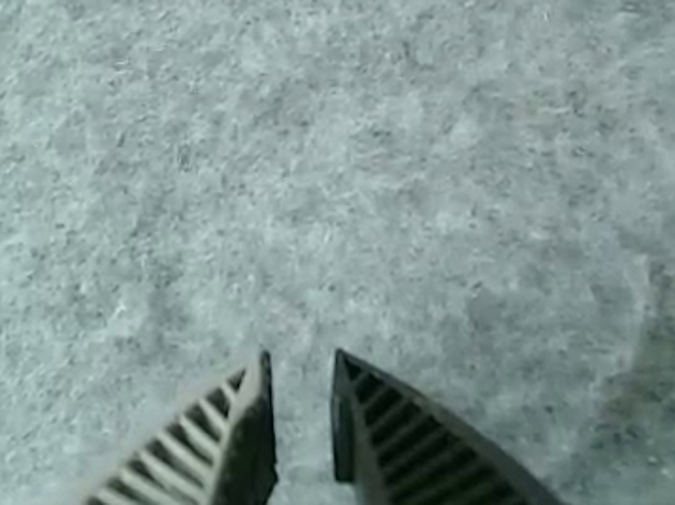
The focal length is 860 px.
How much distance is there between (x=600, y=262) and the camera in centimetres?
15.7

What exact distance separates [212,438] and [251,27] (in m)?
0.113

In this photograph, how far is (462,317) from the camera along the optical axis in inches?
6.26

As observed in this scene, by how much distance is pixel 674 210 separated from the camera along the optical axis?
159 millimetres

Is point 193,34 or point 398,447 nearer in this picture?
point 398,447

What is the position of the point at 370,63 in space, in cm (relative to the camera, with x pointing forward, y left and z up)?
(18.2, -0.7, 4.1)

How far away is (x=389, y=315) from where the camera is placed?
163mm

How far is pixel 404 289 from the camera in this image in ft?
0.538

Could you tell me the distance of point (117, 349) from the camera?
18.1 centimetres

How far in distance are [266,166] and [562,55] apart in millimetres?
66

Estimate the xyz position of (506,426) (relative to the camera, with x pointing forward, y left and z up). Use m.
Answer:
(0.152, -0.030, -0.031)

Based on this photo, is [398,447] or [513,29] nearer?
[398,447]

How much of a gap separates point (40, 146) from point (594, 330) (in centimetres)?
13.0

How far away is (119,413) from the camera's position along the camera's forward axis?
176 millimetres

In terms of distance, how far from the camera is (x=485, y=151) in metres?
0.169

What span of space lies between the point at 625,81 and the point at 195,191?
0.092 metres

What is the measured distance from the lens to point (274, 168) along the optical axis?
7.16 inches

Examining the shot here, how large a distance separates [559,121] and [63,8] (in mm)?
122

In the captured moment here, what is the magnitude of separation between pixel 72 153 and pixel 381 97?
0.073 meters

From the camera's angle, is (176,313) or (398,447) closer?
(398,447)

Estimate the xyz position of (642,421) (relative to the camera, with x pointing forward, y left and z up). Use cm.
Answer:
(14.8, -5.2, -2.9)
